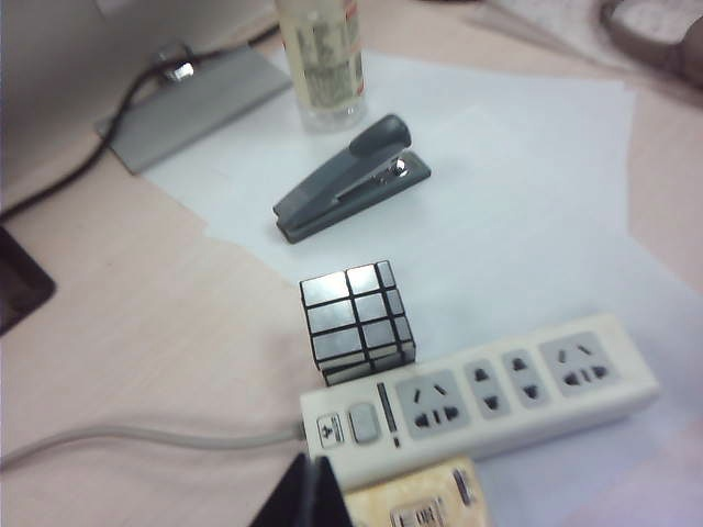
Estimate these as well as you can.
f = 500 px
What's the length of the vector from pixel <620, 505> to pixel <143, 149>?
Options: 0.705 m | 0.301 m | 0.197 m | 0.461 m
0.461 m

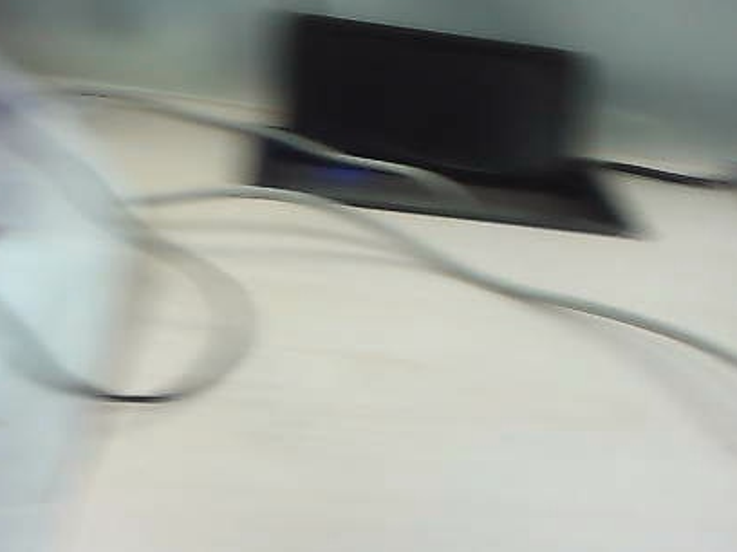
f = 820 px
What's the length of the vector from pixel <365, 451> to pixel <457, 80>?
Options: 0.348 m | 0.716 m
0.348 m

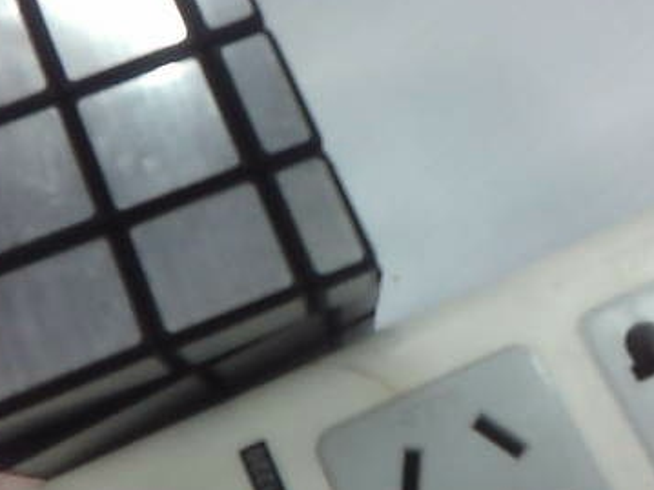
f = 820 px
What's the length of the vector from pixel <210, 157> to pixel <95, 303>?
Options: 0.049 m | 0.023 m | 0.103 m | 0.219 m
0.023 m

